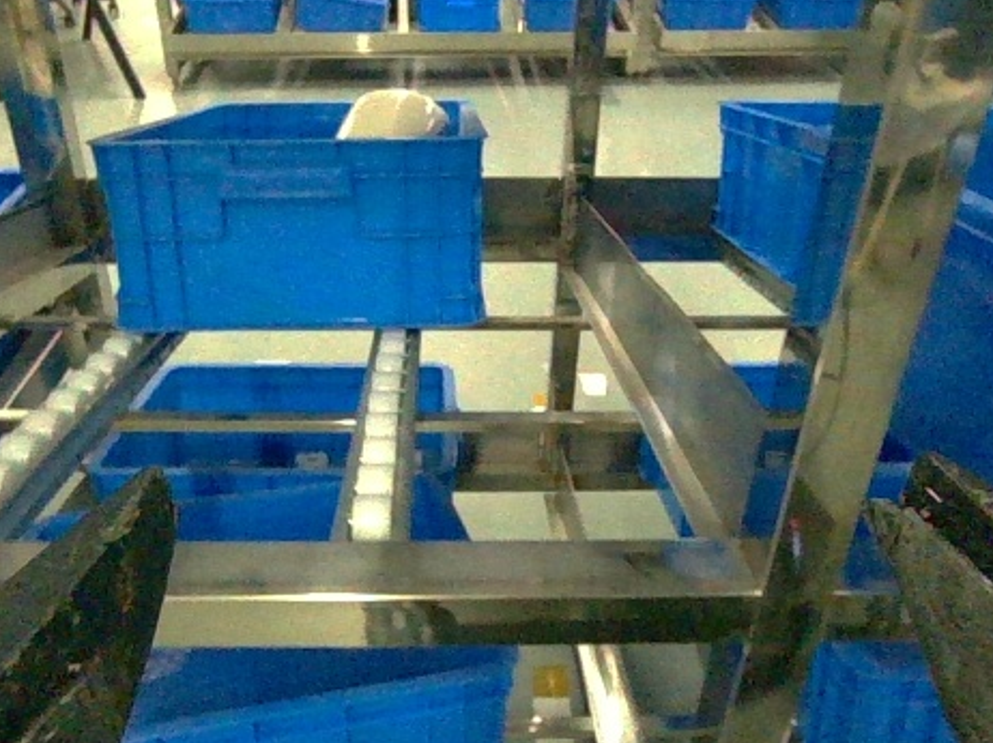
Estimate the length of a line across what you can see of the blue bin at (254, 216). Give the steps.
Real size ≈ 30.0 cm
Endpoints: (111, 218), (481, 214)
Size in the image = √((481 - 111)² + (218 - 214)²) = 370 px
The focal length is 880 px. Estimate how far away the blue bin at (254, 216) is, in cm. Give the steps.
Depth = focal length × real size / size in the image = 880 × 30.0 / 370 = 71.4 cm
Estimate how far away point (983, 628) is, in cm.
8.6
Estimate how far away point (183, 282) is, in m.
0.718
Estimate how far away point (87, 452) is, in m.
0.621
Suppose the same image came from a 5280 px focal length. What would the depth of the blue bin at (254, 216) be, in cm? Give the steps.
Depth = focal length × real size / size in the image = 5280 × 30.0 / 370 = 428.1 cm
